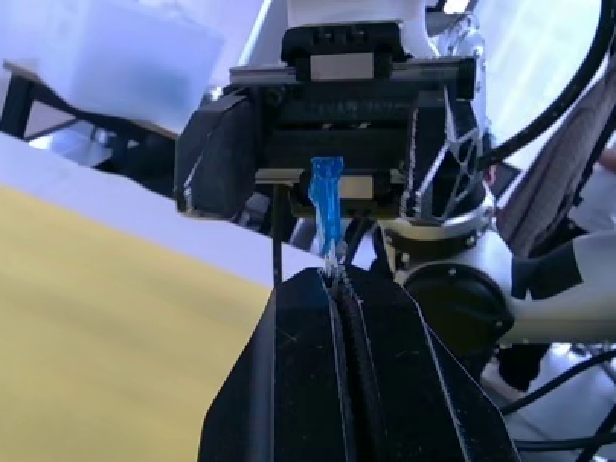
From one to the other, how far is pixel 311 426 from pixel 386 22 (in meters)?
0.16

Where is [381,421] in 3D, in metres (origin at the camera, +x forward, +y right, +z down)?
(0.061, 0.007, 0.019)

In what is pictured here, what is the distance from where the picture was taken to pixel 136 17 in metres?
0.93

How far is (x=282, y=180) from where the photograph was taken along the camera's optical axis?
0.661 feet

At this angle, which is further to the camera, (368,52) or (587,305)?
(587,305)

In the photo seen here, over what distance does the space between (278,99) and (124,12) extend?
83.3 centimetres

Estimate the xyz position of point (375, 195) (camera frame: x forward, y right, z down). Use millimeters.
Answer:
(197, 22, -11)

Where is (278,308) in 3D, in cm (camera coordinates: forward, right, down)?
(7.8, -0.4, 1.0)

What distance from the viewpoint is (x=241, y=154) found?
0.18 meters

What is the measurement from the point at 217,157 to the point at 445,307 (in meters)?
0.22

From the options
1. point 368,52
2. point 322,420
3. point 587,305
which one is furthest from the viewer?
point 587,305

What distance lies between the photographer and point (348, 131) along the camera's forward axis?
193 mm

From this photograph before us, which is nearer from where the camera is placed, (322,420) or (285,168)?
(322,420)

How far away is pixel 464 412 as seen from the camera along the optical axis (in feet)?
0.21

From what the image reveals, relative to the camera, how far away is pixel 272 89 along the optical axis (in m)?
0.20

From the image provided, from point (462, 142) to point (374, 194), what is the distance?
0.122ft

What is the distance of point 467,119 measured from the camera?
0.669 feet

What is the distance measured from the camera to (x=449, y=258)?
35.1 centimetres

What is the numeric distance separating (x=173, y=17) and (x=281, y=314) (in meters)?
0.97

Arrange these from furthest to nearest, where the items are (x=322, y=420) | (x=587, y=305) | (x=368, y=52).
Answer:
(x=587, y=305)
(x=368, y=52)
(x=322, y=420)

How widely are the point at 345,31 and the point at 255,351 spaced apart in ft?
0.48

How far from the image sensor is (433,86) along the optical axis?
0.625 feet
